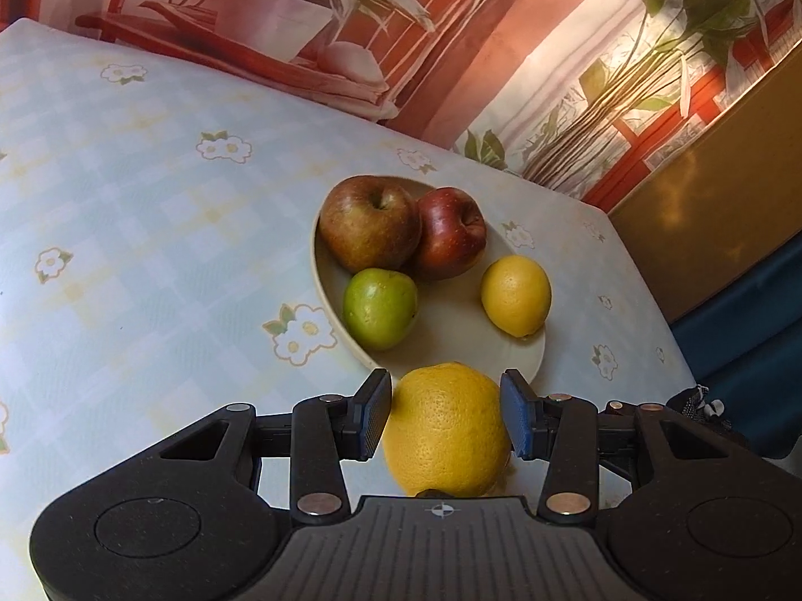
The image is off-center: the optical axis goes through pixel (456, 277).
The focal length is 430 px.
The camera defines the axes x right, y down, z forward. What's the position of the green apple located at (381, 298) relative to it in cm?
=> (-3.4, 1.1, 23.4)
In the camera's frame, with x right, y down, z forward, what is the (x, y, z) position of the large yellow citrus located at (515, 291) in cm?
=> (5.3, 0.9, 30.8)
